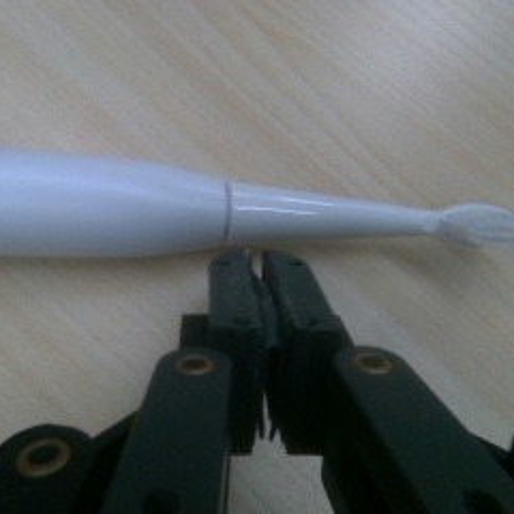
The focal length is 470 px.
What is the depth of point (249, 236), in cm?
10.1
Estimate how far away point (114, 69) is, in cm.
14.2
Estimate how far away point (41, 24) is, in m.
0.14
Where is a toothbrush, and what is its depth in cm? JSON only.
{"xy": [5, 198], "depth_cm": 10.5}
